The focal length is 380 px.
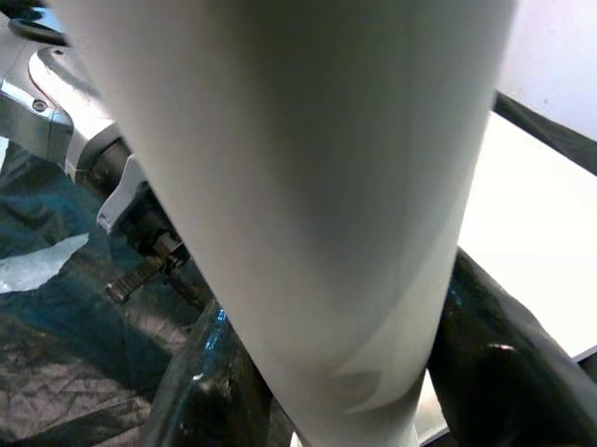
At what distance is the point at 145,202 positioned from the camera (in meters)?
0.191

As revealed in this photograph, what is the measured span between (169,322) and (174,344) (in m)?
0.016

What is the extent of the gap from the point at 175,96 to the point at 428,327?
51mm

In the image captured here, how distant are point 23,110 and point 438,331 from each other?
0.209 meters

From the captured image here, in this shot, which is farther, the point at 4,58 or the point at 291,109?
the point at 4,58

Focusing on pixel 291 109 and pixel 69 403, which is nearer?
pixel 291 109

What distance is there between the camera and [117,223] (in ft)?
0.631

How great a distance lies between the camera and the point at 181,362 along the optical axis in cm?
6.2

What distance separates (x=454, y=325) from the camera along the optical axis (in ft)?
0.202

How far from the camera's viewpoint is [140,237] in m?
0.199

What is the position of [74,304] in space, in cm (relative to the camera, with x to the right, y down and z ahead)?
(-15.0, 5.7, 24.9)

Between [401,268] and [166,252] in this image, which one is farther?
[166,252]

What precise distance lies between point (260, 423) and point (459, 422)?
0.033 metres

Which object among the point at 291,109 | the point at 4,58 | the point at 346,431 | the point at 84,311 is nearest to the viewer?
the point at 291,109

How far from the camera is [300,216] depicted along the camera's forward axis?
5.0cm

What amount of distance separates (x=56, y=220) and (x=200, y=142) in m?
0.298

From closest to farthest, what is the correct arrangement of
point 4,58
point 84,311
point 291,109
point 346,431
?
1. point 291,109
2. point 346,431
3. point 4,58
4. point 84,311

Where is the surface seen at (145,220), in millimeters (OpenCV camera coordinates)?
(-81, 1, 196)

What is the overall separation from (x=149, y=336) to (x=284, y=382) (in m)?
0.213

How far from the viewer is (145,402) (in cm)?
22.4

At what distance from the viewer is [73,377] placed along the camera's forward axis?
223 millimetres

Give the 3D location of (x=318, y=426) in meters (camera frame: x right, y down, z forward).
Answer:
(0.003, 0.037, 0.068)

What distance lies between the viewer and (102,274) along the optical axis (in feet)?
0.875
